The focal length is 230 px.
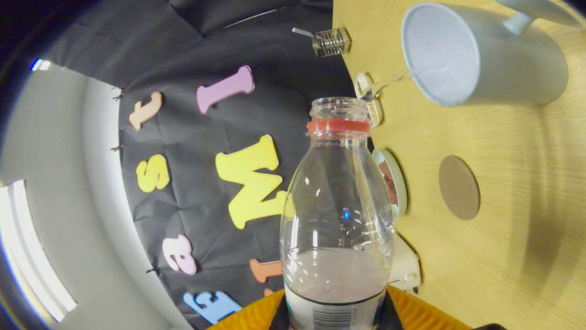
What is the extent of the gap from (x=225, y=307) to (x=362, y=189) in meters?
1.32

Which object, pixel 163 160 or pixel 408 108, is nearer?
pixel 408 108

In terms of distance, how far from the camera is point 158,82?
111.9cm

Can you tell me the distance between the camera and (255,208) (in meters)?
0.92

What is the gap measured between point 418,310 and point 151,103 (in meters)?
1.49

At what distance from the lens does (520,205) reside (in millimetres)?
130

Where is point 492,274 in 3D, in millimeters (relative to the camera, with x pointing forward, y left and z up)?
(172, -249, -150)

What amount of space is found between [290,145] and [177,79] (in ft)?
2.69

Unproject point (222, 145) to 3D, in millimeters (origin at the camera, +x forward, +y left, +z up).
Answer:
(978, 312, 107)

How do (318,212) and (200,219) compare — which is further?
(200,219)

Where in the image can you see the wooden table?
(541,252)

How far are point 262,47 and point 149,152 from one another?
87.2cm

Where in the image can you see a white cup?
(482, 56)

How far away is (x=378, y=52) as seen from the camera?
40.3 cm

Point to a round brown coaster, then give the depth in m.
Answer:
(459, 187), 0.253 m

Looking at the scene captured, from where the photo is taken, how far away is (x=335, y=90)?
2.772ft

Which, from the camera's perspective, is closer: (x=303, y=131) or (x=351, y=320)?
(x=351, y=320)

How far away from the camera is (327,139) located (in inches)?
4.14

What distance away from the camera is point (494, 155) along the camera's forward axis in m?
0.17

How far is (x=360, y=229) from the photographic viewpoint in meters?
0.09

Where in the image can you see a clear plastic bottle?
(335, 231)
